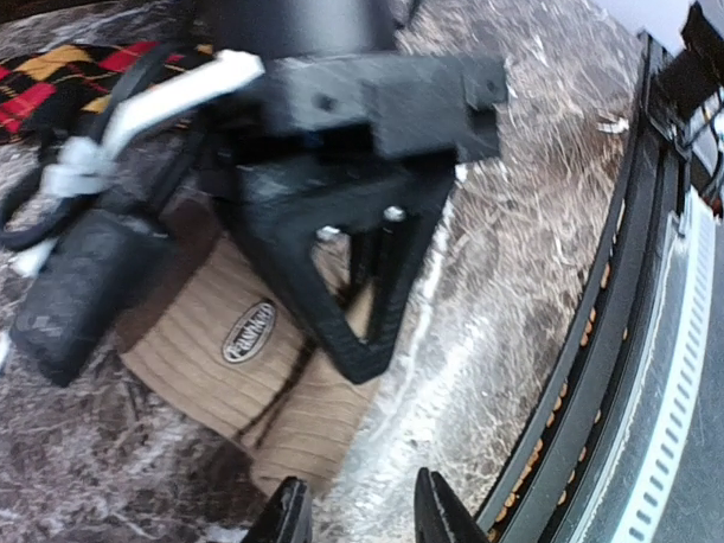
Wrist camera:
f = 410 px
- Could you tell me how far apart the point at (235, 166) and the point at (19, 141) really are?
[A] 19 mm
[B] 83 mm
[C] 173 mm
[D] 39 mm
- [C]
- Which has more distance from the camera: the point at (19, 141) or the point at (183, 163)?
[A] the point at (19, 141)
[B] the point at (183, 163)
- [A]
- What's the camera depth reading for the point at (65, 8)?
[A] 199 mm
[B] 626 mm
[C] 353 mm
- [A]
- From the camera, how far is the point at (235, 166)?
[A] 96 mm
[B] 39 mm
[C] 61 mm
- [A]
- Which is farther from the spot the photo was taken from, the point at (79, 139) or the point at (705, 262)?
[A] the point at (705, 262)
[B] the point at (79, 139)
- [A]
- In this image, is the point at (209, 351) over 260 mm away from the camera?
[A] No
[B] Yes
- [A]
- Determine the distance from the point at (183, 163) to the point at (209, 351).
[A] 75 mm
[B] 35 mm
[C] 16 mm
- [A]
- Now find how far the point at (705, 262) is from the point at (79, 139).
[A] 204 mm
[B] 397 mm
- [B]
